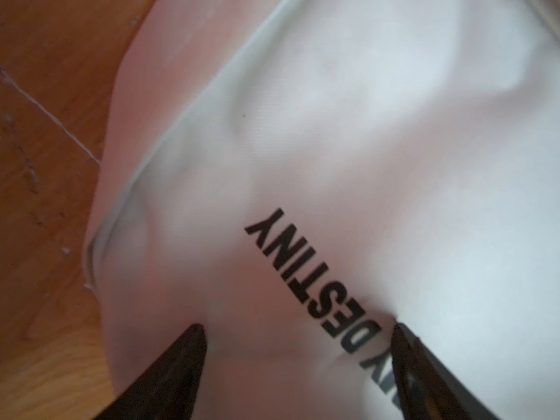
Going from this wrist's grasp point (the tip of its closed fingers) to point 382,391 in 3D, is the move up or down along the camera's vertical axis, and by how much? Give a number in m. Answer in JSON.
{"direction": "down", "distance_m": 0.024}

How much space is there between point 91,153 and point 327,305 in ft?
0.415

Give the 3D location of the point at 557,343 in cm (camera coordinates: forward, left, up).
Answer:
(8.2, -10.3, -4.7)

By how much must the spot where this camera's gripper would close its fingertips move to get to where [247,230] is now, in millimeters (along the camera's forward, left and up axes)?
(6, 19, 40)

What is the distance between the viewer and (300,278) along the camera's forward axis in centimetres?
10.2

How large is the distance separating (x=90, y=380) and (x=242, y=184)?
4.84 inches

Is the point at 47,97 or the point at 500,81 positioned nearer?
the point at 500,81

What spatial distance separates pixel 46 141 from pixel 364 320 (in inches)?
6.38

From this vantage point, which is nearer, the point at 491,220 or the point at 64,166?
the point at 491,220

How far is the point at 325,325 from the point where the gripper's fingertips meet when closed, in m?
0.016

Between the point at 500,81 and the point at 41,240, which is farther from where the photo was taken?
the point at 41,240

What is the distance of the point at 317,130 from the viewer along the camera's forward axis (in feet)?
0.285

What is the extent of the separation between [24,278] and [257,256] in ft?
0.375

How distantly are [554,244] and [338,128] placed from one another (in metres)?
0.087

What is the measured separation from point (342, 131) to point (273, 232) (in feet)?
0.152

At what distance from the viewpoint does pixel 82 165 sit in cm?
11.6

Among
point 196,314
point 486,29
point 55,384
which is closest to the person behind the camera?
point 486,29

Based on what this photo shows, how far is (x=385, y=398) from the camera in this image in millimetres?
99

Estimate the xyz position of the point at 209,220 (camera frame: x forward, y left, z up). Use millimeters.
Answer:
(104, 30, -4)

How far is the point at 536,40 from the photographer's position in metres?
0.073

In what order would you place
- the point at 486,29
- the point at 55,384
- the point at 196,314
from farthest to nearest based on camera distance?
the point at 55,384
the point at 196,314
the point at 486,29

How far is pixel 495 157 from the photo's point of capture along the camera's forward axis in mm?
77

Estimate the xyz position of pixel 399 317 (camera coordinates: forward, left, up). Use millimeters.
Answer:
(95, -50, -41)

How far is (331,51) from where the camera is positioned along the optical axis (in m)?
0.082

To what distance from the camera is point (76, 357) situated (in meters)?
0.126

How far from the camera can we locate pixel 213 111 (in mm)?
95

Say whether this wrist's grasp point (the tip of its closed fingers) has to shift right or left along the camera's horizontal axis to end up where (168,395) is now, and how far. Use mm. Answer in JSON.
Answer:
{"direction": "left", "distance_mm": 39}
